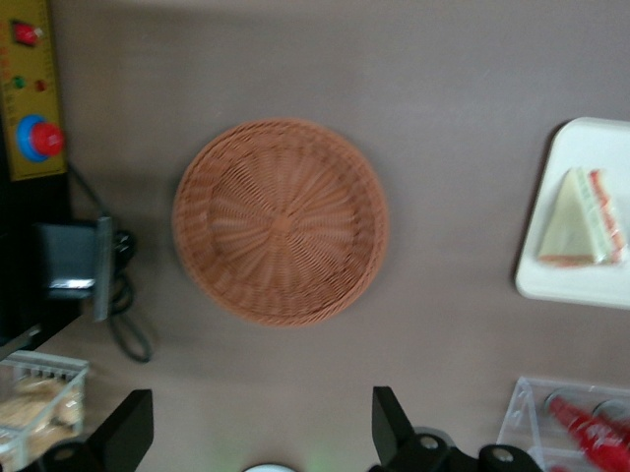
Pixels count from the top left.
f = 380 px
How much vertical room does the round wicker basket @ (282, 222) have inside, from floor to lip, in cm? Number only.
4
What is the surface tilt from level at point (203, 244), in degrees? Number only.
52
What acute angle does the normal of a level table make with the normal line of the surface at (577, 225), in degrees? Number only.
89
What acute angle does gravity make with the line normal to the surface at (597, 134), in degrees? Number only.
1
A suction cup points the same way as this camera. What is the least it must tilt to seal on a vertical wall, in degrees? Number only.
74
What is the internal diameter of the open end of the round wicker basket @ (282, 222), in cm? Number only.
28
